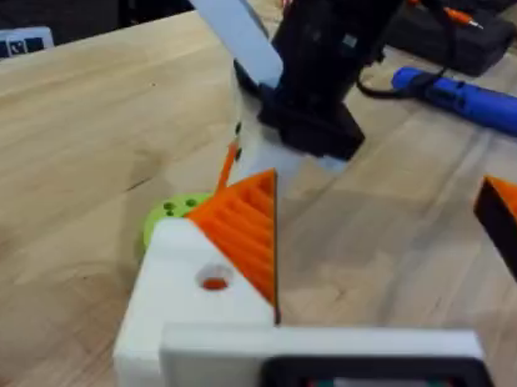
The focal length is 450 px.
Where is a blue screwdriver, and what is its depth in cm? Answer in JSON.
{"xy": [473, 102], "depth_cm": 60.0}
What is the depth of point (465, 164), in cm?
53.5
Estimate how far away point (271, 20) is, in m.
0.85
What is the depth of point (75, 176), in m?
0.43
